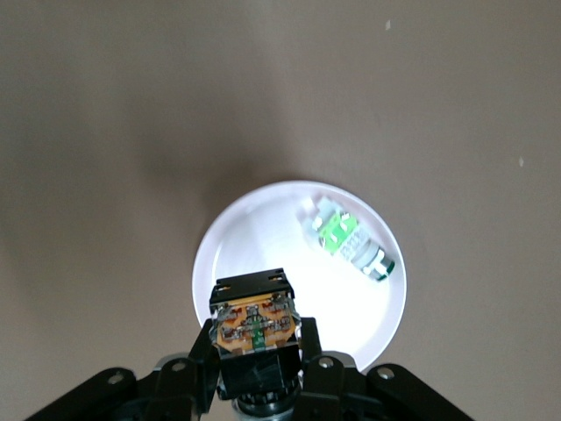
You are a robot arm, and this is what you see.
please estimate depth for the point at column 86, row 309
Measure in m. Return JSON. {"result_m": 0.31}
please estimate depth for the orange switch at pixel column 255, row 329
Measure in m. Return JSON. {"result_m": 0.13}
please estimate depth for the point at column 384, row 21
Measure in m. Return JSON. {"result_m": 0.29}
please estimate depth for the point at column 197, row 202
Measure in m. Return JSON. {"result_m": 0.30}
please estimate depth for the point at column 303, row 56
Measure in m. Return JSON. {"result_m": 0.29}
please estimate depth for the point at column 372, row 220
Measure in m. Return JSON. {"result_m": 0.29}
